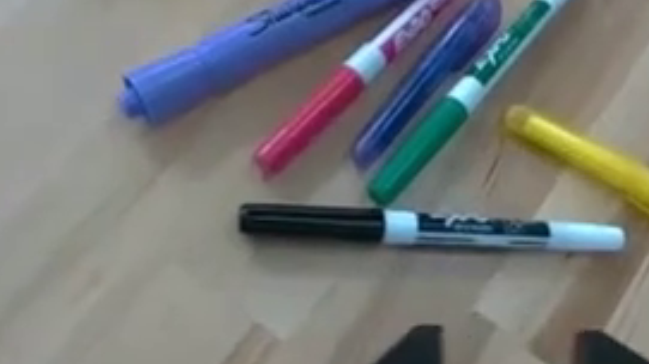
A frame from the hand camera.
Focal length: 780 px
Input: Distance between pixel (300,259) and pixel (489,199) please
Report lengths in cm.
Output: Roughly 7.2 cm.
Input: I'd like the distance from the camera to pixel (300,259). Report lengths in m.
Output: Roughly 0.259 m.
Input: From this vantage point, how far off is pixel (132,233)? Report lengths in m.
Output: Roughly 0.255 m.
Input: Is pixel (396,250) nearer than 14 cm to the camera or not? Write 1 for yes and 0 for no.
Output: 0
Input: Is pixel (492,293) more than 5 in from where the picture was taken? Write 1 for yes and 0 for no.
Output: 1
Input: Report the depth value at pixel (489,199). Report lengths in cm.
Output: Roughly 27.6 cm.
